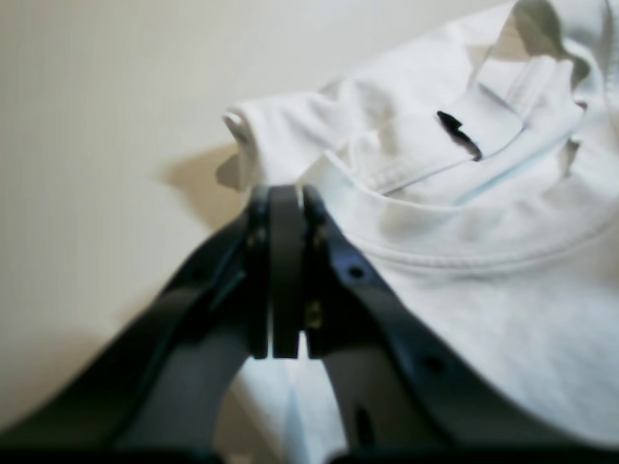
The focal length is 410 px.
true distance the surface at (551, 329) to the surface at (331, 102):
0.12 meters
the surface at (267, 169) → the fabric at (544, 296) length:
0.12 meters
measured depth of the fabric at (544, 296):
0.17 meters
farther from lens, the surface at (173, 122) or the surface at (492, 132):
the surface at (173, 122)
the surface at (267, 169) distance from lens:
0.16 meters
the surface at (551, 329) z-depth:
0.16 meters
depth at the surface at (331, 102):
0.17 meters
